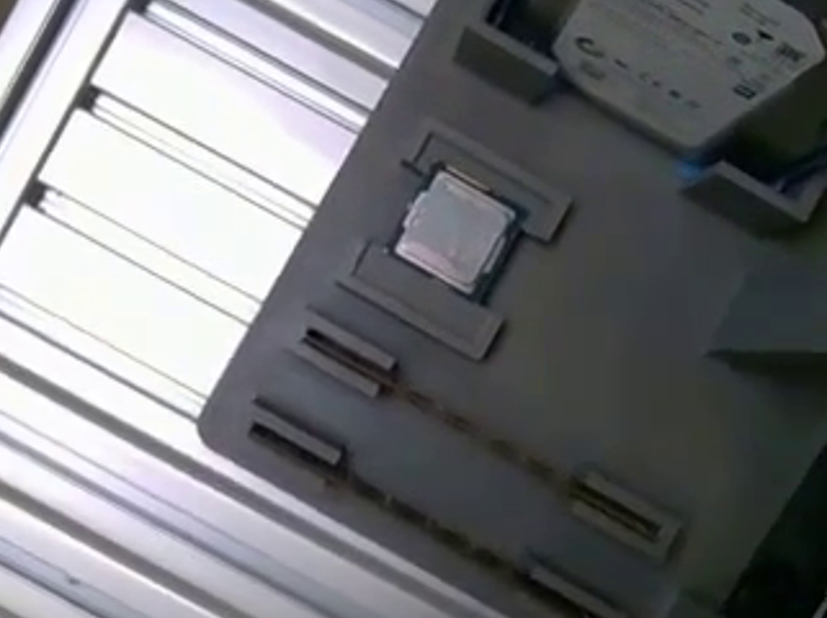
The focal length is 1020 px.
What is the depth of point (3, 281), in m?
0.36
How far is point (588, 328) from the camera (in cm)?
35.6
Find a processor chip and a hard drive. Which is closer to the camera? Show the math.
Processor chip: pixel (457, 230), depth ≈ 34.4 cm
Hard drive: pixel (761, 21), depth ≈ 24.9 cm
Depths: 24.9 < 34.4
Closer: hard drive
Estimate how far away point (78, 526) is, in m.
0.36
